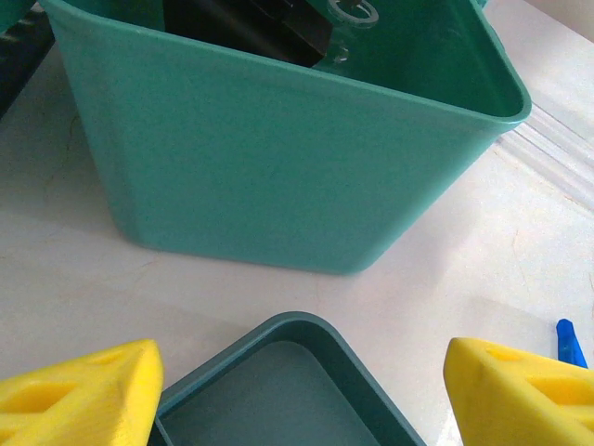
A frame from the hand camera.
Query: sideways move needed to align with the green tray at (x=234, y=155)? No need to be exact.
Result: About 2 centimeters left.
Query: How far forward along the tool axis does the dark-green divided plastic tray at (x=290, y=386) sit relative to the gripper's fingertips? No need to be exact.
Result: 5 centimeters forward.
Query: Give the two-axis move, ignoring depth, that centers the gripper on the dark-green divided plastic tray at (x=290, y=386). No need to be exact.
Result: Translate 1 centimeter left and 7 centimeters down.
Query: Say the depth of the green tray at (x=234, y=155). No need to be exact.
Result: It's 12 centimeters away.
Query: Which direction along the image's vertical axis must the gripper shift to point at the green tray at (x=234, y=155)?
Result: It has to go up to point at the green tray at (x=234, y=155).
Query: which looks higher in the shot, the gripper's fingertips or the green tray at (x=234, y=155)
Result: In the shot, the green tray at (x=234, y=155) appears higher than the gripper's fingertips.
